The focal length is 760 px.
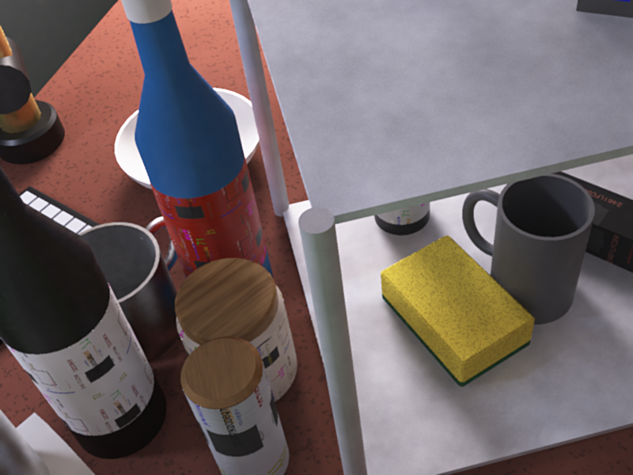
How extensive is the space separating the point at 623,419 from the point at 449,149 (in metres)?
0.323

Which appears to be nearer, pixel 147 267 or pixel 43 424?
pixel 43 424

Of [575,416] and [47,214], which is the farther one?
[47,214]

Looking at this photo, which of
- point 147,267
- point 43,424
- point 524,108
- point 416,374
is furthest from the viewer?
point 147,267

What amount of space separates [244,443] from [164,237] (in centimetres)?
29.8

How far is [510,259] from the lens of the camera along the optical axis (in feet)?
1.909

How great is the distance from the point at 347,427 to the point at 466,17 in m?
0.247

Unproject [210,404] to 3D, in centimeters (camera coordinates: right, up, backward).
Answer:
(-6.5, -10.3, -46.4)

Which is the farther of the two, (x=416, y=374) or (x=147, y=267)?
(x=147, y=267)

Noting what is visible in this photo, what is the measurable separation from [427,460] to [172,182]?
0.909 feet

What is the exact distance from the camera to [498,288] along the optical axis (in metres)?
0.610

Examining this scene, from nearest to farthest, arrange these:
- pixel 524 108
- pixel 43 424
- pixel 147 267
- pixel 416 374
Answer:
pixel 524 108 → pixel 43 424 → pixel 416 374 → pixel 147 267

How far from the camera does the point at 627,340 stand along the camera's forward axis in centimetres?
60.6

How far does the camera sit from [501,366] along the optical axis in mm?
603

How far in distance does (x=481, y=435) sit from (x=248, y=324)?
195 mm

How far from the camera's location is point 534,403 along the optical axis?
1.898ft

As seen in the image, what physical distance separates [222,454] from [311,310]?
178 mm

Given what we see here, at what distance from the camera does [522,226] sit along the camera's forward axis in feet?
2.082

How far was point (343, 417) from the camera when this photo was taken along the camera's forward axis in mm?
444

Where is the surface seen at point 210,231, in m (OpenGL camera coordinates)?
(-0.082, 0.005, -0.588)

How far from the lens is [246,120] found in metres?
0.815

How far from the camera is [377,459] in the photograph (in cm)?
56.2

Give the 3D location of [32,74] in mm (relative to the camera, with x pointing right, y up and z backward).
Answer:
(-537, 309, -1427)
